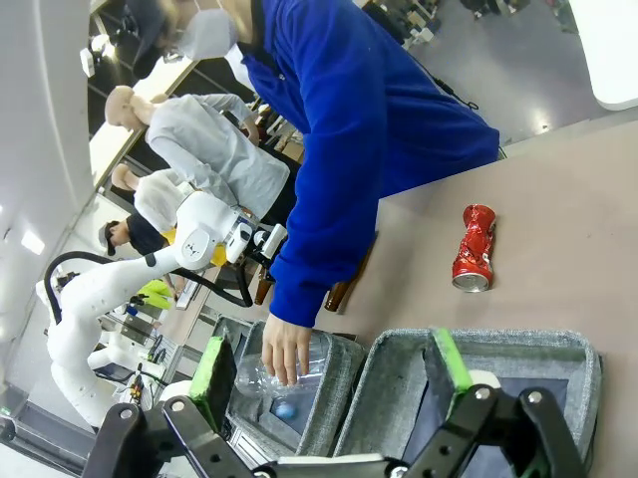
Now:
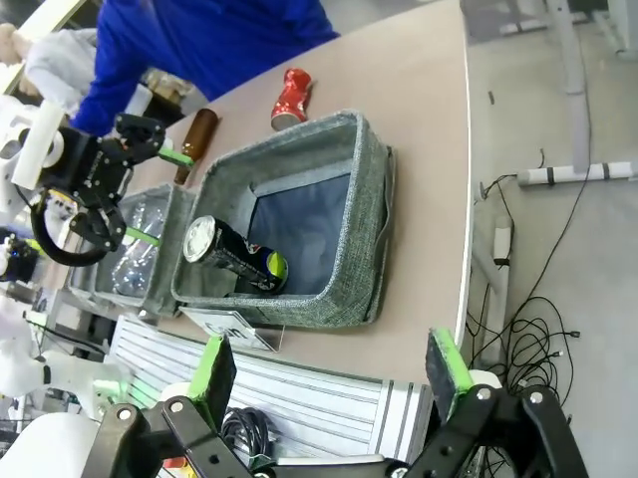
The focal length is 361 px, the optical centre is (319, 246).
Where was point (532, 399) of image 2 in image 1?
on the gripper
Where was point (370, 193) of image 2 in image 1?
[583, 448]
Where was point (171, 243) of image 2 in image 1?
[328, 405]
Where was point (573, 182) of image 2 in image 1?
out of view
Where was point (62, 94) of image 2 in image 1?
[191, 169]
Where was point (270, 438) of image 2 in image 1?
out of view
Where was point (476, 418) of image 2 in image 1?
on the gripper
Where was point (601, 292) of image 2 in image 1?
out of view
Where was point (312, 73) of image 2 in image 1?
[493, 202]
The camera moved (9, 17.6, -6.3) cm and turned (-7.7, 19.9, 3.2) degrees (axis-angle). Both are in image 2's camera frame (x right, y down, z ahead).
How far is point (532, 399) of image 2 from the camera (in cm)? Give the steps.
Match in image 1: it moves with the camera, so can't triangulate
Depth by eye ≈ 8.6 cm
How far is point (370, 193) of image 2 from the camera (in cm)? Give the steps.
Match in image 1: (583, 448)
Lens distortion: too large to triangulate
Depth by eye ≈ 35.3 cm
